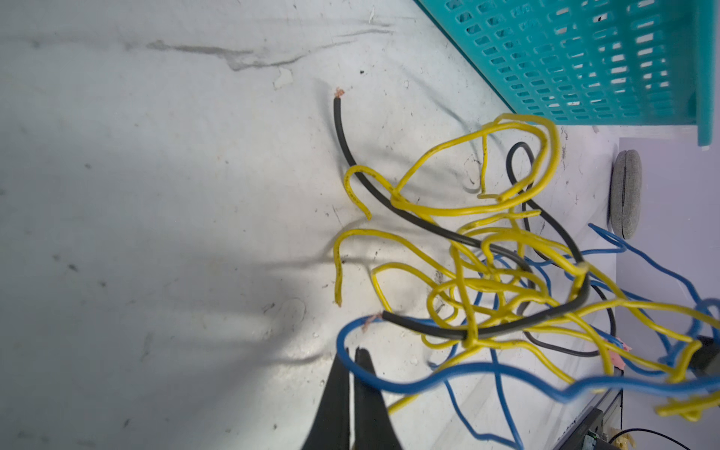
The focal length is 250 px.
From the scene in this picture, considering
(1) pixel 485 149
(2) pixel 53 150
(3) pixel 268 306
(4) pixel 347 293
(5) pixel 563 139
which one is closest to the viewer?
(2) pixel 53 150

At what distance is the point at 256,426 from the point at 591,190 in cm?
51.9

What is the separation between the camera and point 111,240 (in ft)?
0.245

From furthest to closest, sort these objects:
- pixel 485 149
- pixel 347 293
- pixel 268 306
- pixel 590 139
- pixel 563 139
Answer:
pixel 590 139
pixel 563 139
pixel 485 149
pixel 347 293
pixel 268 306

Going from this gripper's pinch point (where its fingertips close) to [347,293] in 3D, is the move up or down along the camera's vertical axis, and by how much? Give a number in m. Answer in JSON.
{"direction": "up", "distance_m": 0.018}

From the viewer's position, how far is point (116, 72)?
75 mm

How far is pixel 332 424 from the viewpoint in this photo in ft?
0.203

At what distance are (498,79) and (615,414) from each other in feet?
2.293

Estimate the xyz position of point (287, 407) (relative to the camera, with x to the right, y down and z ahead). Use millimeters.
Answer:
(-28, 73, 107)

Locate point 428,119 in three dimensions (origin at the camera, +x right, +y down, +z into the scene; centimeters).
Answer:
(4.7, -6.0, 15.9)

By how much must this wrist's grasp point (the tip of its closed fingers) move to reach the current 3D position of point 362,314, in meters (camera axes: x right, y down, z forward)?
(0.005, -0.006, 0.036)

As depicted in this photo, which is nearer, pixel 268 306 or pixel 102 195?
pixel 102 195

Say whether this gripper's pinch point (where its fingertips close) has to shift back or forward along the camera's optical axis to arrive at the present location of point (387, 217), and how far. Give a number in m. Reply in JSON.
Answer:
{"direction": "forward", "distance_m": 0.045}

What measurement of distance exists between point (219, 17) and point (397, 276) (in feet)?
0.436

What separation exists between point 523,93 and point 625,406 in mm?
729

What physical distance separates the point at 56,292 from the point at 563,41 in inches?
9.31

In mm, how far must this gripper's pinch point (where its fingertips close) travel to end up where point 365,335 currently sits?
38

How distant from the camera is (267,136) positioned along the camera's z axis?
0.331ft

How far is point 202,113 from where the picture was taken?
8.8 cm

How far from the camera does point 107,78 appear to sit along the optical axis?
7.4cm

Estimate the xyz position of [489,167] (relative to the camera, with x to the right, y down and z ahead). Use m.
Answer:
(0.110, -0.041, 0.204)

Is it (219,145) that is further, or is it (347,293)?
(347,293)

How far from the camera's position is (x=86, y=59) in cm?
7.1

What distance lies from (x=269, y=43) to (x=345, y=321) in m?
0.118

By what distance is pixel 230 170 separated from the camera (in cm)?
9.3

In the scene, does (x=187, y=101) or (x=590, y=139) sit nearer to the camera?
(x=187, y=101)

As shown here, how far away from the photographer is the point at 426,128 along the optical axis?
0.516 ft
